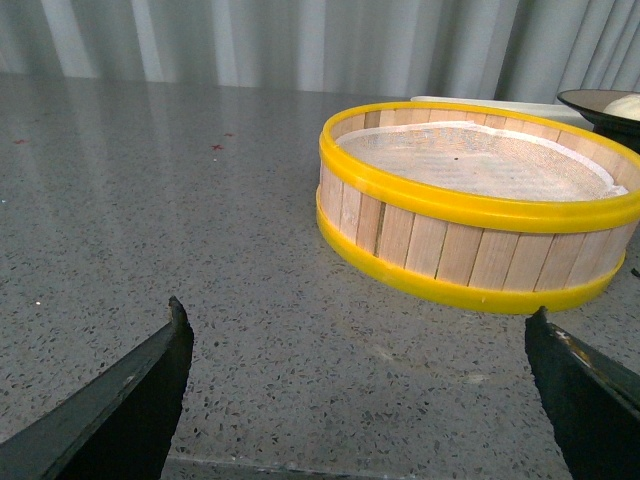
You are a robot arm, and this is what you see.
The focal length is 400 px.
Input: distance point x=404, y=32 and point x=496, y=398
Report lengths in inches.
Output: Approx. 25.9 in.
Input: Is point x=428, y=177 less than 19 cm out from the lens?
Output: Nope.
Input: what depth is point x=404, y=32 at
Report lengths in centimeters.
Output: Approx. 66.9 cm.
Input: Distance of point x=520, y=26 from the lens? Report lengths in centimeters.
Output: Approx. 67.3 cm.
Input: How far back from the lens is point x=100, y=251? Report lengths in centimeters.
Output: Approx. 25.9 cm.
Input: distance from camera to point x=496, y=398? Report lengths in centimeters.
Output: Approx. 17.5 cm.
